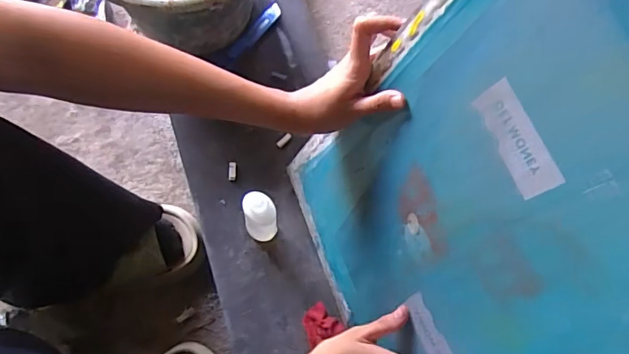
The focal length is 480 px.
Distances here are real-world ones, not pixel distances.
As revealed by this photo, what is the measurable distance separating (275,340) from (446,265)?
23.3 cm

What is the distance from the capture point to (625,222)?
0.831ft

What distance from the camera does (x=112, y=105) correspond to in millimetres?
367

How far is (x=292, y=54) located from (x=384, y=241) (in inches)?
12.85

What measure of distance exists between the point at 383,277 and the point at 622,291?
213 mm

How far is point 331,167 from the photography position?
19.59 inches

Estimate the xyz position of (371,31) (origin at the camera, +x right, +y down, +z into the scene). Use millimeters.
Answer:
(46, -118, 387)

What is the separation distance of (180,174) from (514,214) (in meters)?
0.473

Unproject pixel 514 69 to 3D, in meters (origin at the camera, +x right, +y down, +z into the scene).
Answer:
(0.124, -0.067, 0.297)

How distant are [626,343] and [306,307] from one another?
1.102 ft

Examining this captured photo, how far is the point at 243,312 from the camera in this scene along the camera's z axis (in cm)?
53.7

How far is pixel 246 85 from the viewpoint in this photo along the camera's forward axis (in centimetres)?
39.9

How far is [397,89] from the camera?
384mm

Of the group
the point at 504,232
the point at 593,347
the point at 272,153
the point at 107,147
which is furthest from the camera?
the point at 107,147

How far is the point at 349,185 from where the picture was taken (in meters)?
0.475

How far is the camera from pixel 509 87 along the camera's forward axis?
0.302 m

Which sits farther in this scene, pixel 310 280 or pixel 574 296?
pixel 310 280

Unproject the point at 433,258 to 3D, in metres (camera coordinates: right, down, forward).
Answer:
(0.097, 0.067, 0.390)

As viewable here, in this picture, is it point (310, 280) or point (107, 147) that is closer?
point (310, 280)

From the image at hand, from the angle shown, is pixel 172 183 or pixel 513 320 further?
pixel 172 183

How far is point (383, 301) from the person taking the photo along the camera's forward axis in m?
0.449

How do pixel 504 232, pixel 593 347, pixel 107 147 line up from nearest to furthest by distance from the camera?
pixel 593 347 → pixel 504 232 → pixel 107 147

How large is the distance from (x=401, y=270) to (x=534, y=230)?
0.148m
